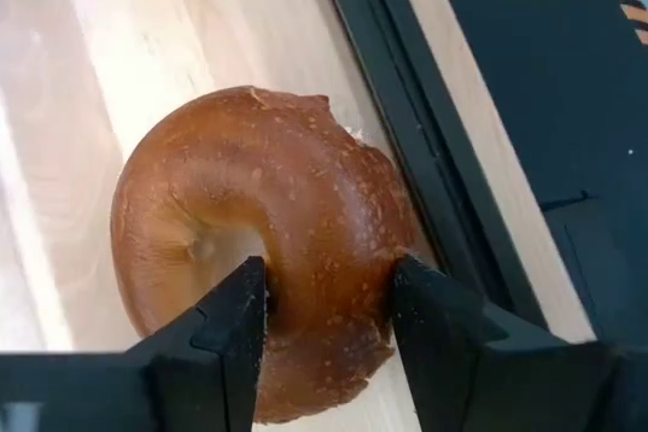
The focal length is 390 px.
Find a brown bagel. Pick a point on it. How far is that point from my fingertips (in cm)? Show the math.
Where the fingertips would meet: pixel (317, 280), depth: about 10.9 cm
Brown bagel: pixel (256, 215), depth: about 10.5 cm
Forward = object depth - fingertip depth = 10.5 - 10.9 = -0.4 cm
Right of the fingertips: about -1.7 cm
Down from the fingertips: about -1.8 cm
Distance = sqrt(forward^2 + right^2 + down^2) = sqrt((-0.4)^2 + (-1.7)^2 + (-1.8)^2) = 2.5 cm
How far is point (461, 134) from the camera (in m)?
0.13
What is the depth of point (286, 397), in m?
0.11
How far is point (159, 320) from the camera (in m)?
0.12
